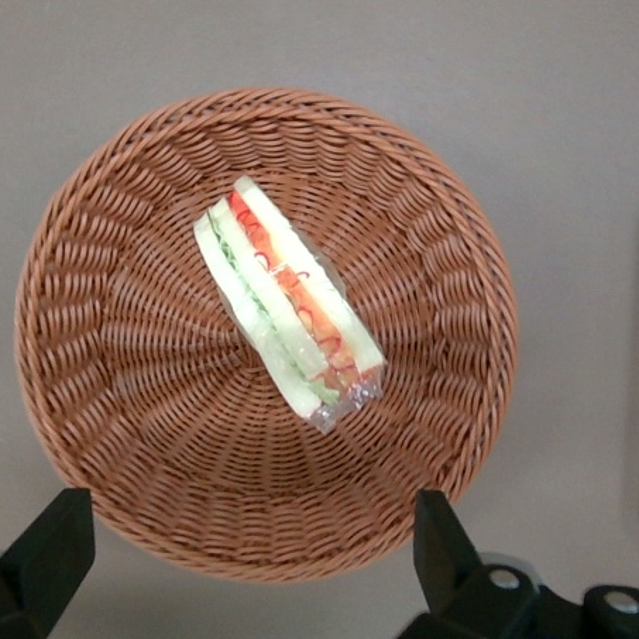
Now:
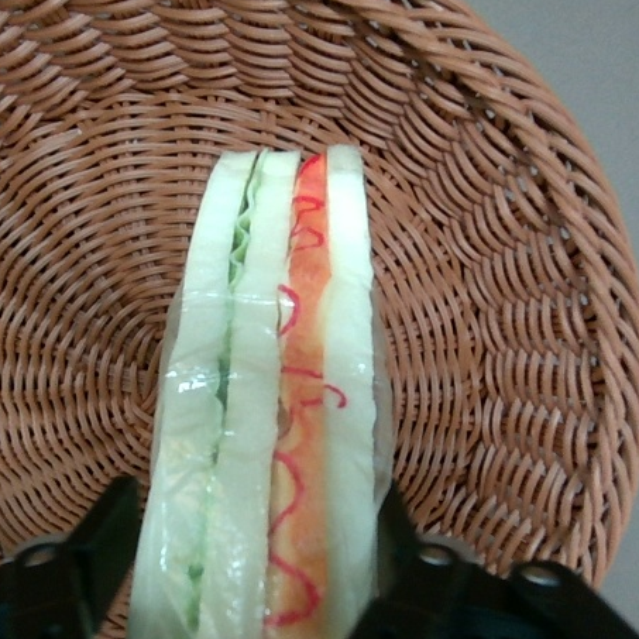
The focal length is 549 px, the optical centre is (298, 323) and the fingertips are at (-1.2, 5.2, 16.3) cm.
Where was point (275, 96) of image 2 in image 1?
[195, 182]
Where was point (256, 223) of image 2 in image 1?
[228, 239]
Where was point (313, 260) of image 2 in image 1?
[259, 233]
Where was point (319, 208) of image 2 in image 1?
[248, 212]
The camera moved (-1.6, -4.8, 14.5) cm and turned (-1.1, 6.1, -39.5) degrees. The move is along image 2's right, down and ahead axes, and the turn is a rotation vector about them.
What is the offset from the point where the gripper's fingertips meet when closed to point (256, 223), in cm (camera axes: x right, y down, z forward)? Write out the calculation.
Same point in image 1: (228, 239)
Lens distortion: small
Corrected for the turn = (228, 239) rotated by (1.1, -6.1, 39.5) degrees = (247, 182)
Disparity in y = 182 − 223 = -41 px
Pixels from centre = 182 − 323 = -141 px
Depth = (focal length × move down − pixels from centre × move ahead) / disparity = (549 × (-4.8) − (-141) × 14.5) / (-41) = (-2635.2 − (-2044.5)) / (-41) = -590.7 / (-41) = 14.4 cm
Right of the camera = (x − centre x) × depth / focal length = (256 − 298) × 14.4 / 549 = -1.1 cm
Down from the camera = (y − centre y) × depth / focal length = (223 − 323) × 14.4 / 549 = -2.6 cm
Offset = (right, down, depth) − fingertips = (-1.1, -2.6, 14.4) − (-1.2, 5.2, 16.3) = (0.1, -7.8, -1.9) cm
Would the fingertips close on that exact spot? no
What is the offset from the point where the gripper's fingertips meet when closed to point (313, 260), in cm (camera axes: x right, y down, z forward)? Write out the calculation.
Same point in image 1: (259, 233)
Lens distortion: small
Corrected for the turn = (259, 233) rotated by (1.1, -6.1, 39.5) degrees = (275, 199)
Disparity in y = 199 − 260 = -61 px
Pixels from centre = 199 − 323 = -124 px
Depth = (focal length × move down − pixels from centre × move ahead) / disparity = (549 × (-4.8) − (-124) × 14.5) / (-61) = (-2635.2 − (-1798)) / (-61) = -837.2 / (-61) = 13.7 cm
Right of the camera = (x − centre x) × depth / focal length = (313 − 298) × 13.7 / 549 = 0.4 cm
Down from the camera = (y − centre y) × depth / focal length = (260 − 323) × 13.7 / 549 = -1.6 cm
Offset = (right, down, depth) − fingertips = (0.4, -1.6, 13.7) − (-1.2, 5.2, 16.3) = (1.6, -6.8, -2.6) cm
Would the fingertips close on that exact spot? no
